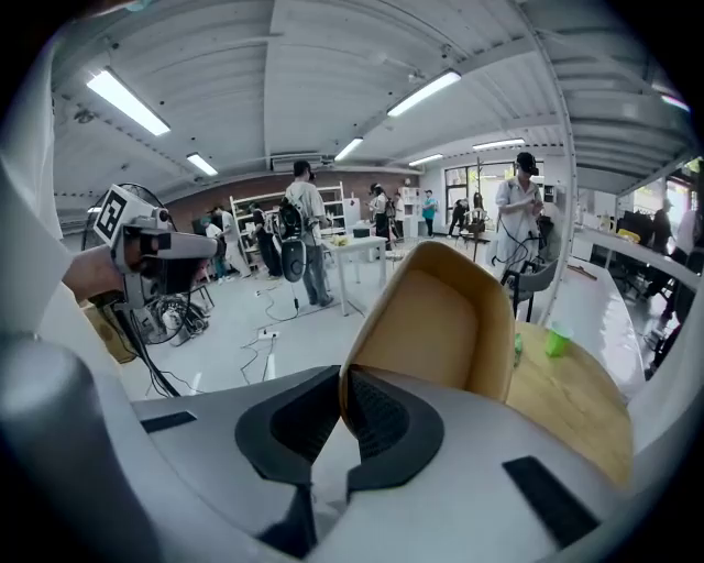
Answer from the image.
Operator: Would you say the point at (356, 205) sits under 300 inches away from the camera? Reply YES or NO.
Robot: YES
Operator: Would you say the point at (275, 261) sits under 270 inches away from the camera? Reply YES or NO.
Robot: YES
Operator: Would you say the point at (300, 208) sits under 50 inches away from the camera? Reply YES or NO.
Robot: NO
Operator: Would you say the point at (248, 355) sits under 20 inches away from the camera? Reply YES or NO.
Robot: NO
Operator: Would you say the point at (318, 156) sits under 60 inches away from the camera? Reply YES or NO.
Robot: NO
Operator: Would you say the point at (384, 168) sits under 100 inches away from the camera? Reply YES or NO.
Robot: NO
